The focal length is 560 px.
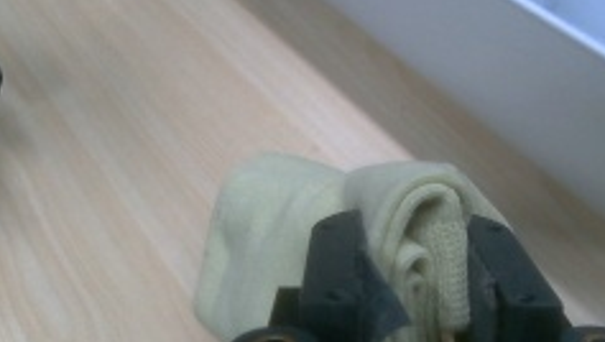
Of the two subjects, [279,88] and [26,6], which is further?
[26,6]

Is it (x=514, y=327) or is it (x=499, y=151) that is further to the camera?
(x=499, y=151)

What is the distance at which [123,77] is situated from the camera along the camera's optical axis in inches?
11.77

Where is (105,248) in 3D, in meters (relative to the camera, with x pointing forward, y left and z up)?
(0.244, 0.083, -0.034)

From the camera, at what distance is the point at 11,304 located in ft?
0.79

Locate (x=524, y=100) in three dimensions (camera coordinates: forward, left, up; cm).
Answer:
(18.2, -7.4, 2.3)

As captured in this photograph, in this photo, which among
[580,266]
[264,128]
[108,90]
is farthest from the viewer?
[108,90]

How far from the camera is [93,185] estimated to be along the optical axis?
0.27m

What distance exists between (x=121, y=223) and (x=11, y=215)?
0.06 meters

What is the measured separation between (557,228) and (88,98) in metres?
0.23

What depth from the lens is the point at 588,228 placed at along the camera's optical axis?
0.644ft

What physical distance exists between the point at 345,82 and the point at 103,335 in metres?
0.15

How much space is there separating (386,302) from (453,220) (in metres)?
0.02

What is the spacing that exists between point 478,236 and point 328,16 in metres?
0.22

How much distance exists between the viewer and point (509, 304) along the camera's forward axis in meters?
0.07

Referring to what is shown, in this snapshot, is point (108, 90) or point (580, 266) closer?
point (580, 266)

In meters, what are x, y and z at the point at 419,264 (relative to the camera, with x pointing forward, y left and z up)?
(0.093, -0.020, -0.016)

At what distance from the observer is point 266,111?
264 mm

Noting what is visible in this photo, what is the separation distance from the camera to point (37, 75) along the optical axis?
31.5 cm

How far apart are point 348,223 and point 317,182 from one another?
0.094 feet

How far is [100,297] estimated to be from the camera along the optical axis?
0.759 feet

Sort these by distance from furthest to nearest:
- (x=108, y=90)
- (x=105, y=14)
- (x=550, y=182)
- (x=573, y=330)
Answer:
(x=105, y=14) → (x=108, y=90) → (x=550, y=182) → (x=573, y=330)

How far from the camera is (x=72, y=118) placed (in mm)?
292
